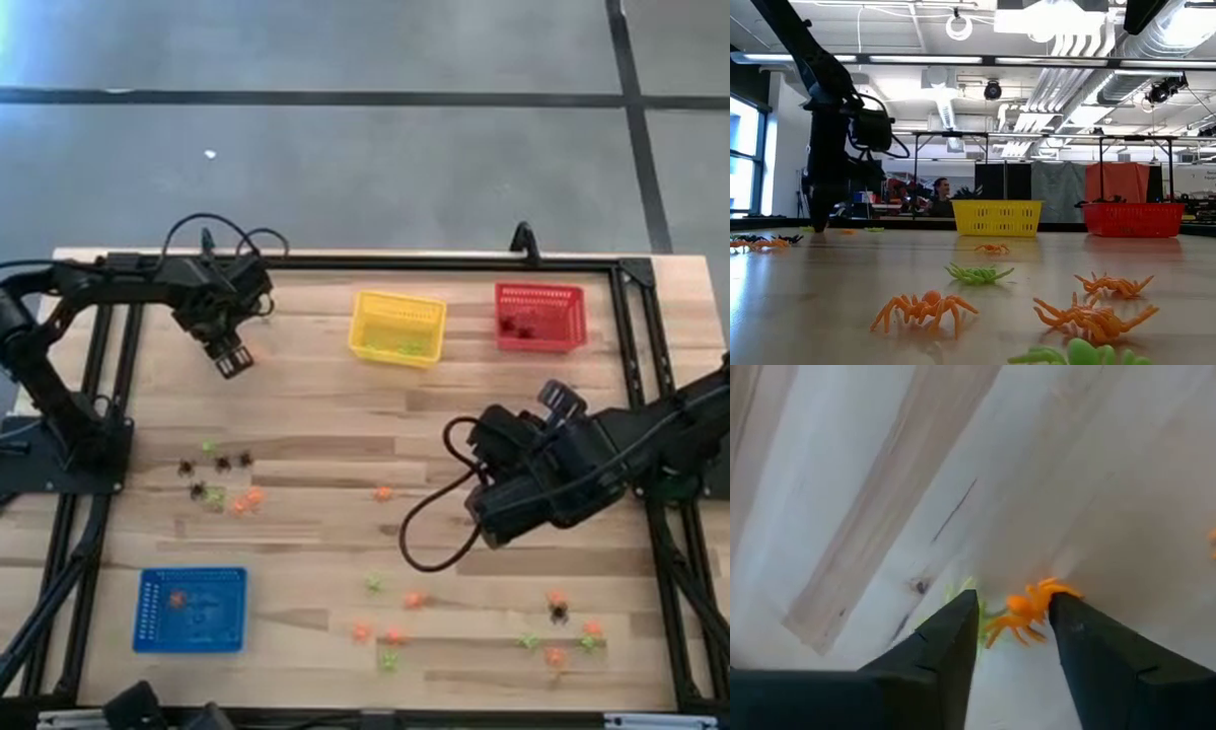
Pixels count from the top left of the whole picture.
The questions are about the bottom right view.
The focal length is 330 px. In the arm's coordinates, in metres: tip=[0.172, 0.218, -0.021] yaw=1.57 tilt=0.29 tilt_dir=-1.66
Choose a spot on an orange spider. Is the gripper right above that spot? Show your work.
Orange spider: at (1027, 608)
Spot straight below the gripper: (1023, 607)
Error right in the image ≈ 0.003 m
Error up in the image ≈ 0.005 m
Image right, in the arm's axes = (cos(yaw), sin(yaw)) = (cos(1.57), sin(1.57)) = (0.001, 1.000)
Image up, in the arm's axes = (-sin(yaw), cos(yaw)) = (-1.000, 0.001)
Move = error right · image right + error up · image up = 0.003 · (0.001, 1.000) + 0.005 · (-1.000, 0.001) = (-0.005, 0.003) m
Goal = tip + move = (0.172, 0.218) + (-0.005, 0.003) = (0.167, 0.221) m
Length of the move = √((-0.005)² + 0.003²) = 0.006 m
Lined up (within 0.02 m)? 0.006 < 0.02, so yes
